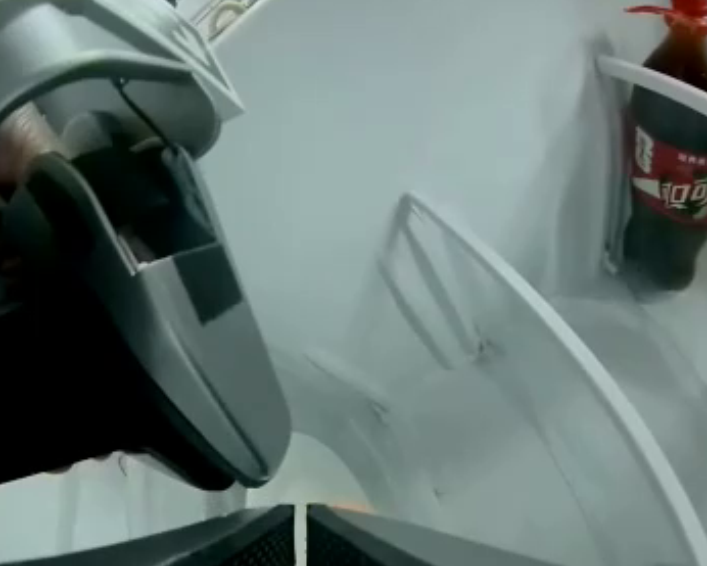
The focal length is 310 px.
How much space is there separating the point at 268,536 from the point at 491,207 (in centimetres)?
27.7

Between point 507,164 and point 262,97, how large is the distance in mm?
186

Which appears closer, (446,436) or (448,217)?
(448,217)

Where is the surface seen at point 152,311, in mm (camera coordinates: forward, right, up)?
(73, -54, -6)

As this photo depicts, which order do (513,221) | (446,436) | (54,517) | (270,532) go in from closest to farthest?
(270,532) < (54,517) < (513,221) < (446,436)

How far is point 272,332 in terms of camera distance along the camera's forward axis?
0.262 meters

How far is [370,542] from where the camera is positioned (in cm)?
5.2

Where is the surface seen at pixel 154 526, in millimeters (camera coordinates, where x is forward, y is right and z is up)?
(131, -125, -150)

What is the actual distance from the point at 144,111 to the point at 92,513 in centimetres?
26.8

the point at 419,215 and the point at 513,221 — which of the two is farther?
the point at 513,221

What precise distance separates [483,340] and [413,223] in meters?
0.220

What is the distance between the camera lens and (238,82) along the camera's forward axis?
0.491ft

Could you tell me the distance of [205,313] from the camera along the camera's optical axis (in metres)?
0.089

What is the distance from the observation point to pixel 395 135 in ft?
0.657

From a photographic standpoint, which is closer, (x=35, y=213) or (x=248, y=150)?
(x=35, y=213)

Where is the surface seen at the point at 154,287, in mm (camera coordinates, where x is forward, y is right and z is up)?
(74, -53, 1)

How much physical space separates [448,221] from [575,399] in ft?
0.978

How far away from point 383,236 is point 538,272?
0.715 ft

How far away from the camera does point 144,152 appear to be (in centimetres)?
8.6

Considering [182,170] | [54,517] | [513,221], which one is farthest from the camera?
[513,221]

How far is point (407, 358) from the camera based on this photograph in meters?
0.362

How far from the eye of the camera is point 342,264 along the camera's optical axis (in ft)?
0.809

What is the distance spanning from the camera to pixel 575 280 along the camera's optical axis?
381 mm
